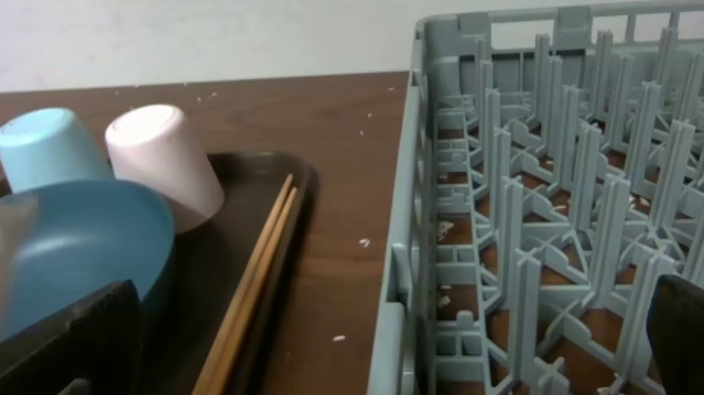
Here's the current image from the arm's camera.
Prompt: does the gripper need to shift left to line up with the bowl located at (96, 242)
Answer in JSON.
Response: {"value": true}

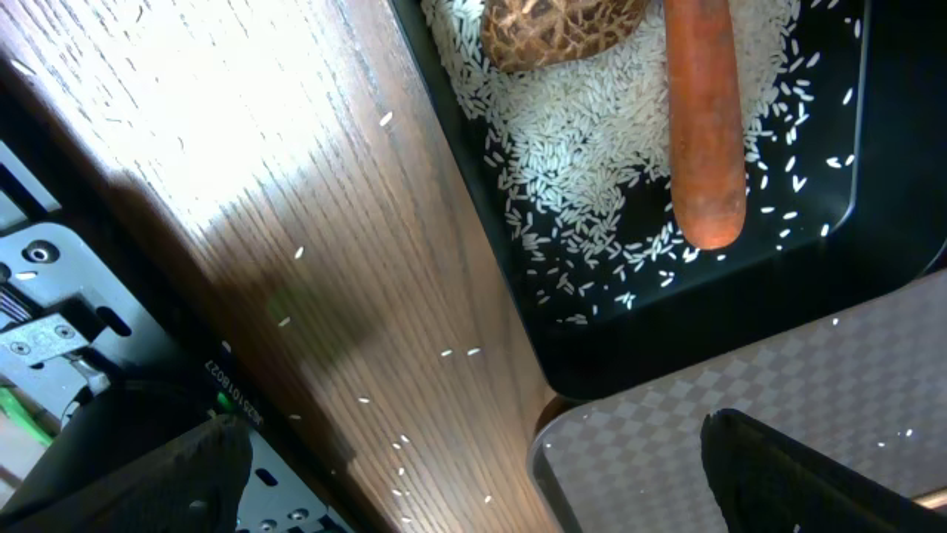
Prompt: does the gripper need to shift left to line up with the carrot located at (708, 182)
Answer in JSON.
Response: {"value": false}

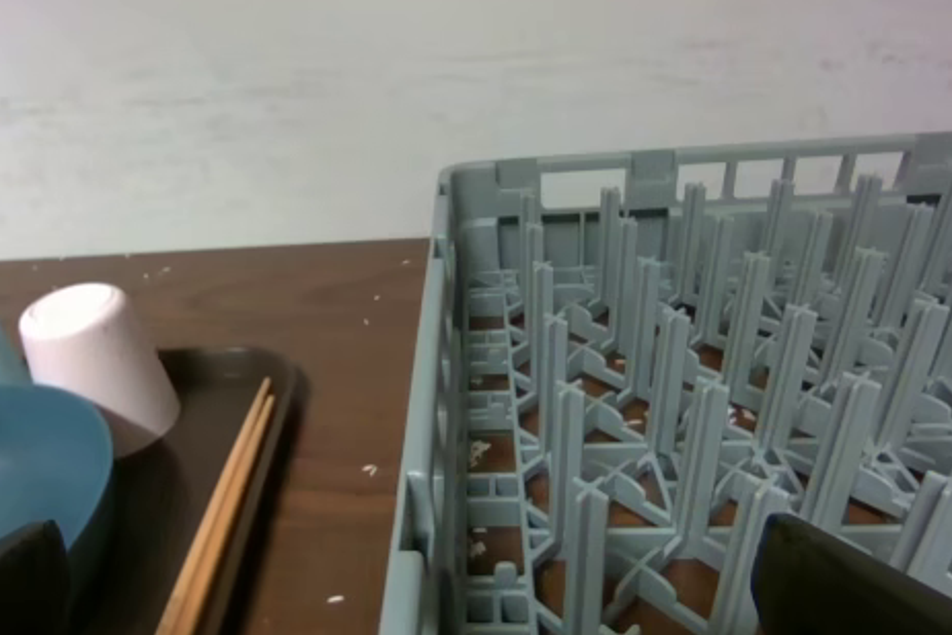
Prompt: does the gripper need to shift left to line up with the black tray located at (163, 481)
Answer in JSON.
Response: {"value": true}

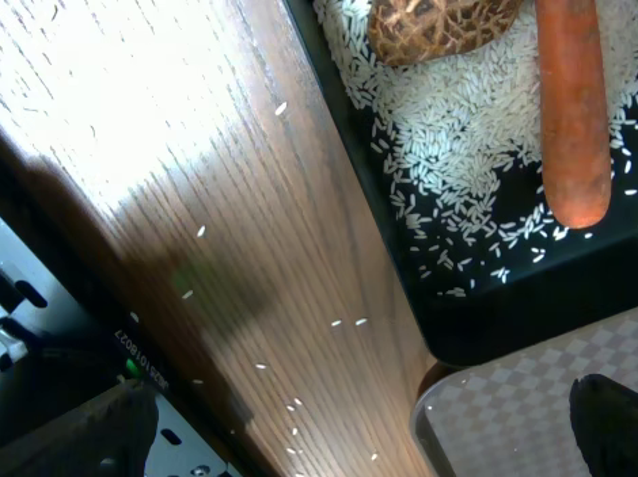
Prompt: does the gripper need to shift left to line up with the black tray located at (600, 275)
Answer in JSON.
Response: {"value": false}

